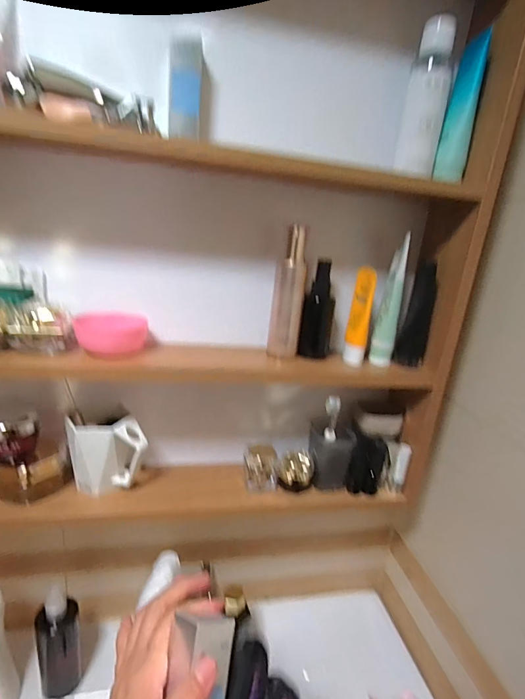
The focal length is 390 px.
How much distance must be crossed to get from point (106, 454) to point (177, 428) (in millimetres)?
122

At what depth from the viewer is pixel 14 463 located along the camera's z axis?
48.4cm

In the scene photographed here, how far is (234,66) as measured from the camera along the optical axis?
0.536 metres

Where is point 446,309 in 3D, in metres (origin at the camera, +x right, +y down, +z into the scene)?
(0.242, -0.052, 0.512)

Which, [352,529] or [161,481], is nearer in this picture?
[161,481]

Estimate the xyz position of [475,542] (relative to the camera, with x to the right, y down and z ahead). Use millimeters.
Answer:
(312, 282, 569)

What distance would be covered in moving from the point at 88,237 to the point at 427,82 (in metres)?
0.439

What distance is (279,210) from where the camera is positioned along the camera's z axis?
50.5cm

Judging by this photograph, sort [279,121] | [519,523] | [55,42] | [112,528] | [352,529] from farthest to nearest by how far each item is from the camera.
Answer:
[352,529], [112,528], [279,121], [519,523], [55,42]

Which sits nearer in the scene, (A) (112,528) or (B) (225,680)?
(B) (225,680)

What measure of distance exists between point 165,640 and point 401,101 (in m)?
0.599

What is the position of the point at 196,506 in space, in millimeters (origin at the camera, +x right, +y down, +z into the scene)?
(-93, 220, 547)

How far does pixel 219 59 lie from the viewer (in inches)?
21.03

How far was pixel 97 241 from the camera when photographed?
0.477 metres

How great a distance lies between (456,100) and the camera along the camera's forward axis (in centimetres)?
46.7

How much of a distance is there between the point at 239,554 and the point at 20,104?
2.349 feet

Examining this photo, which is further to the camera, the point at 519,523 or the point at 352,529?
the point at 352,529

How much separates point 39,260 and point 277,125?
37.0 cm

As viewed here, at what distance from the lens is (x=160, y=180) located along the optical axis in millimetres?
464

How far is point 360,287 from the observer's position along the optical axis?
531mm

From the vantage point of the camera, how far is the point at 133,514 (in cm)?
53.4

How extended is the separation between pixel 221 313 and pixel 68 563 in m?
0.480

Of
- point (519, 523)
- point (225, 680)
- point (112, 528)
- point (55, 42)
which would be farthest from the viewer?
point (112, 528)
